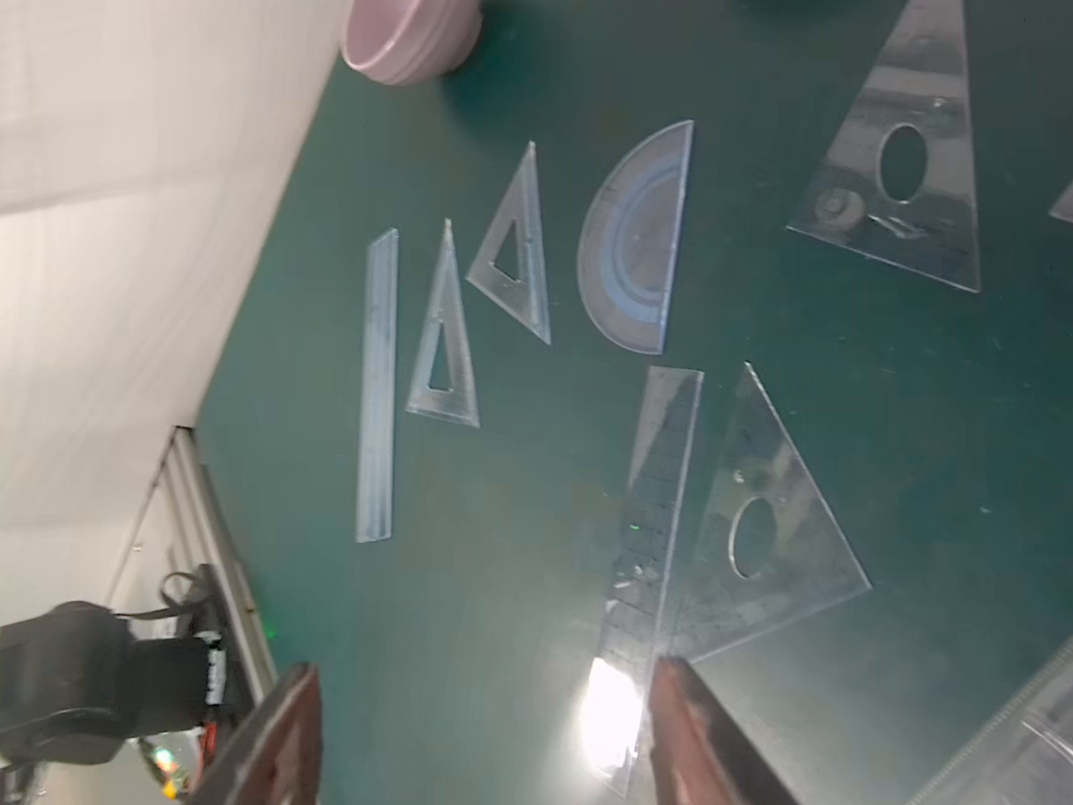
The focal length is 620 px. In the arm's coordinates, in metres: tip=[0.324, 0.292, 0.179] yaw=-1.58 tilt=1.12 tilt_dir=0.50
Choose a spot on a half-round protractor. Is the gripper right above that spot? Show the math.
Half-round protractor: pixel (630, 240)
Where the gripper would land: (844, 681)
Gap right in the picture ≈ -0.055 m
Gap up in the picture ≈ 0.179 m
Picture right, in the arm's axes = (cos(yaw), sin(yaw)) = (cos(-1.58), sin(-1.58)) = (-0.009, -1.000)
Picture up, in the arm's axes = (-sin(yaw), cos(yaw)) = (1.000, -0.009)
Move = gap right · picture right + gap up · picture up = -0.055 · (-0.009, -1.000) + 0.179 · (1.000, -0.009) = (0.179, 0.053) m
Target = tip + move = (0.324, 0.292) + (0.179, 0.053) = (0.503, 0.345) m
Distance to move = √(0.179² + 0.053²) = 0.187 m
Lined up (within 0.02 m)? 0.187 ≥ 0.02, so no
